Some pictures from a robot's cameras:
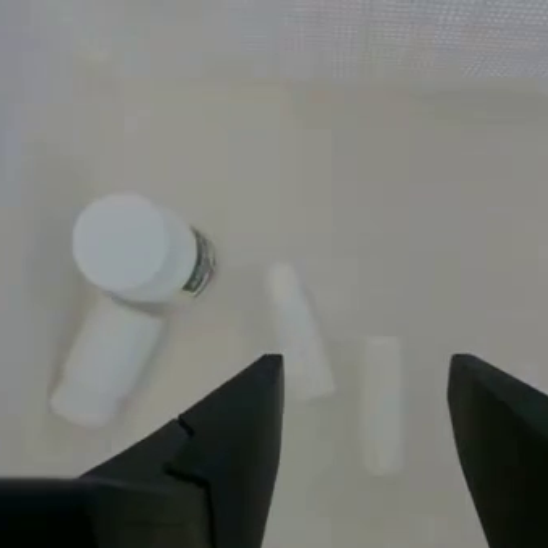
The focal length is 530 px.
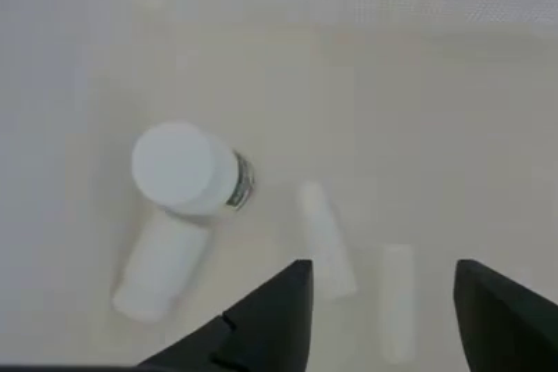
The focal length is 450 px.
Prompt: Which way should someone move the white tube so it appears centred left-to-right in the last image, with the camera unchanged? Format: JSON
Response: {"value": "right"}

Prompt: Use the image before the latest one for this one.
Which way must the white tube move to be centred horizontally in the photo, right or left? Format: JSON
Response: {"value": "right"}

